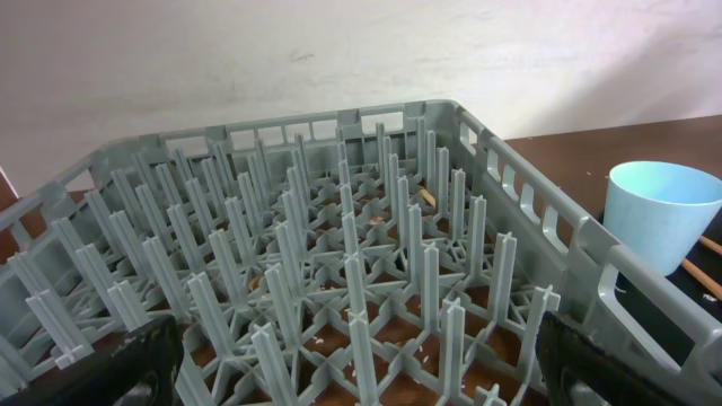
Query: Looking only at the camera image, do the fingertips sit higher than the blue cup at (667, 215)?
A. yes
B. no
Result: B
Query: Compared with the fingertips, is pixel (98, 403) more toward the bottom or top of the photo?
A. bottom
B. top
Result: A
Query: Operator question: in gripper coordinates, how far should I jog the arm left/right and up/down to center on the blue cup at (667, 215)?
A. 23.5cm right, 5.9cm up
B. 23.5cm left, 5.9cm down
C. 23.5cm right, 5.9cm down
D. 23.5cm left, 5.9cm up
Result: C
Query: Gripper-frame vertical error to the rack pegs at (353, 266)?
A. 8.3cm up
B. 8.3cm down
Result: B
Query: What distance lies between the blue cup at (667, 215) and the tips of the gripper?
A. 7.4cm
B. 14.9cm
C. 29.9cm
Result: C
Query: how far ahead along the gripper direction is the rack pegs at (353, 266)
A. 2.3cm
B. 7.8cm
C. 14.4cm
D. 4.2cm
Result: C
